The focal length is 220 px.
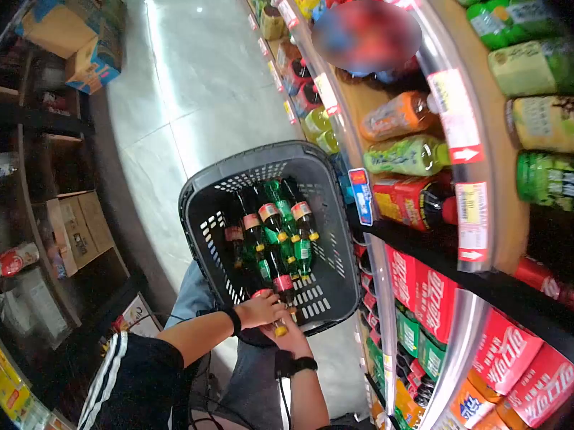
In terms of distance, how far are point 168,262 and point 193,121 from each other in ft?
2.12

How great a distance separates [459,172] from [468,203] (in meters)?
0.04

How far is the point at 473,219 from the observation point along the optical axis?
17.9 cm

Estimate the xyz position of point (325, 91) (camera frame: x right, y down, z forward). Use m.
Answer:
(0.084, -0.272, 0.426)

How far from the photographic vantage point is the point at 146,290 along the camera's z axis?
854 mm

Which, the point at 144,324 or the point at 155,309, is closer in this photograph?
the point at 144,324

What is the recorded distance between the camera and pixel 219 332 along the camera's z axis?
317 millimetres

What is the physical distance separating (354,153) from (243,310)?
40.5cm

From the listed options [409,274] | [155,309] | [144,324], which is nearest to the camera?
[409,274]

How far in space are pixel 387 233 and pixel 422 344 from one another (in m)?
0.30

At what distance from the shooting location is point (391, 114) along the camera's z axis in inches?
12.01

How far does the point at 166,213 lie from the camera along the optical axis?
0.86m

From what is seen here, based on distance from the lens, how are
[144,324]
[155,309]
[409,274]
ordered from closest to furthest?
[409,274] → [144,324] → [155,309]

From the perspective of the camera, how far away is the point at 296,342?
447 millimetres

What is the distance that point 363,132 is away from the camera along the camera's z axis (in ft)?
1.38

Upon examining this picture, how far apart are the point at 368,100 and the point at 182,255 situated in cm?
87.3

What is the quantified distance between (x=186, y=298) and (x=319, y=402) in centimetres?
41.3

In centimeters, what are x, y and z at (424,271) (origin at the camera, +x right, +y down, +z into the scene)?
(24.5, 10.0, 32.8)

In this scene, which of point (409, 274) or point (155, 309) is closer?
point (409, 274)

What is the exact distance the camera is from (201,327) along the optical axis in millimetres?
287

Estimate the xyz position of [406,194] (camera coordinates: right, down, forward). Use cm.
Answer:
(19.8, -3.4, 32.9)

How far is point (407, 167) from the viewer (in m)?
0.30
